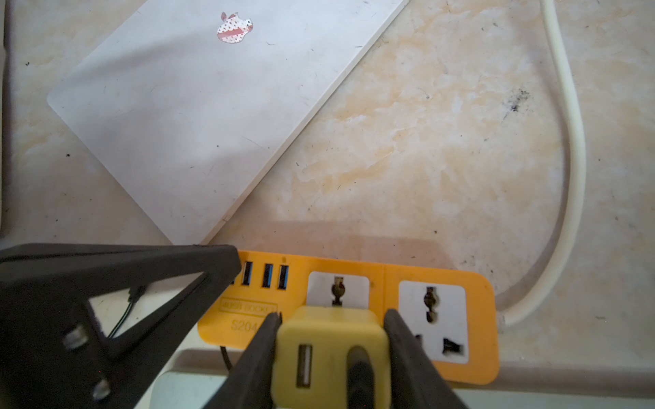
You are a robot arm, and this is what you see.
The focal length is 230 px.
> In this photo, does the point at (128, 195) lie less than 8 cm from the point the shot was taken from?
nope
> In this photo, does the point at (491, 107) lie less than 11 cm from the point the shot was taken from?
nope
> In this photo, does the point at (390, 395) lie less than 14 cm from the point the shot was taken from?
yep
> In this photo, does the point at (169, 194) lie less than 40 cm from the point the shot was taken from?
yep
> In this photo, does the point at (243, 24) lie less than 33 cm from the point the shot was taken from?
yep
